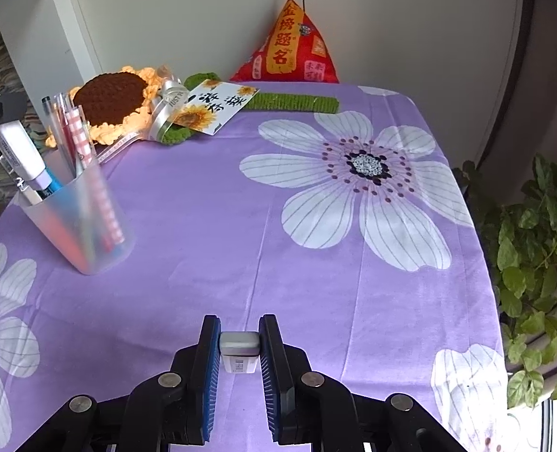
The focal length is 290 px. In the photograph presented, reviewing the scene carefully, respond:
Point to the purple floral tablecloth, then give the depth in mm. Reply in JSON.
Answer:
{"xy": [288, 255], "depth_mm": 230}

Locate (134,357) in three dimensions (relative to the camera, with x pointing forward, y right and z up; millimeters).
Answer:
(174, -99, -92)

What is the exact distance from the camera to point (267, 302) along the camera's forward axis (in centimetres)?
20.4

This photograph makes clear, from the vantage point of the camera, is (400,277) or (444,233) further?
(444,233)

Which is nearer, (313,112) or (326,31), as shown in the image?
(313,112)

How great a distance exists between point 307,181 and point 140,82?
289 millimetres

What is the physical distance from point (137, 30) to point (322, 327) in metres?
0.718

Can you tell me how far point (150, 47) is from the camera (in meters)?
0.560

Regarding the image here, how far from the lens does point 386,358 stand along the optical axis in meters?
0.174

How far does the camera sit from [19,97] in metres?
0.113

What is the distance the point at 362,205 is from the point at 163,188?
0.196 metres

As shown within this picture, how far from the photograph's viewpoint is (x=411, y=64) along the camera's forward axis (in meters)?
0.558

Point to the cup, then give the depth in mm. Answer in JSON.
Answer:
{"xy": [89, 221], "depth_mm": 186}

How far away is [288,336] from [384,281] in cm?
8.6

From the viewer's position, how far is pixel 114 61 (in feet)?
1.899

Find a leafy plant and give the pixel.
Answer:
(551,255)

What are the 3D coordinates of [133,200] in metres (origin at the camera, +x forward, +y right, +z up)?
(0.275, -0.147, 0.028)

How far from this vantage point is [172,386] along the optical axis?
6.8 cm

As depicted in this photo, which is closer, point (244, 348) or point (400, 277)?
point (244, 348)

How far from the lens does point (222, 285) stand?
21.3cm
